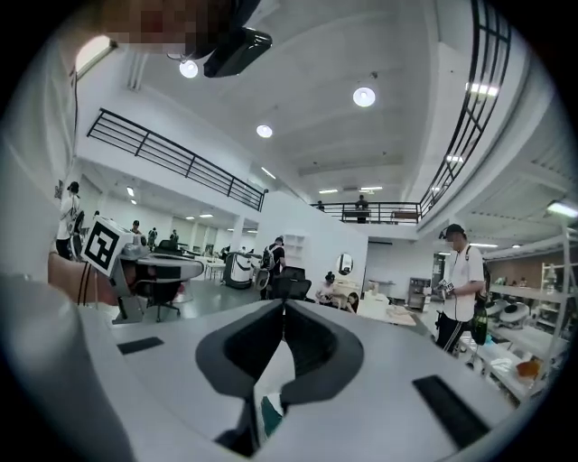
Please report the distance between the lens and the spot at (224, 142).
Approx. 13.9 feet.
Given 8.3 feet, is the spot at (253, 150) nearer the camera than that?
No.
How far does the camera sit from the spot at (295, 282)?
Approx. 5.6 feet.
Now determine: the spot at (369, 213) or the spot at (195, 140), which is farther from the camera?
The spot at (369, 213).
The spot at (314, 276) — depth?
Approx. 12.2 feet.
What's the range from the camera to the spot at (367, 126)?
Approx. 12.2 feet.
